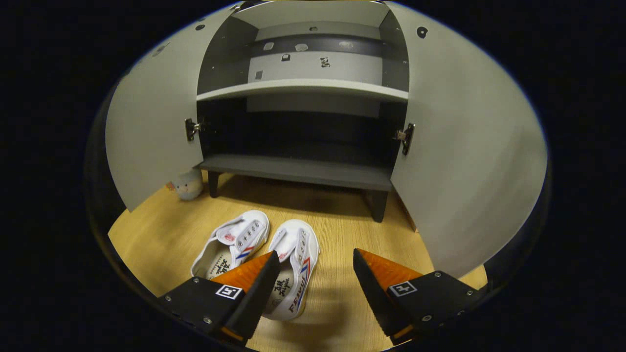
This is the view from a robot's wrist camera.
1. Quick one: depth of the point at (400, 267)?
A) 9.2 cm B) 15.5 cm
A) 9.2 cm
2. Quick one: depth of the point at (310, 228)?
A) 15.6 cm B) 8.6 cm C) 28.4 cm
C) 28.4 cm
3. Quick one: depth of the point at (365, 154)?
A) 25.6 cm B) 44.2 cm C) 76.4 cm
B) 44.2 cm
4. Quick one: depth of the point at (260, 249)?
A) 27.1 cm B) 14.3 cm
A) 27.1 cm
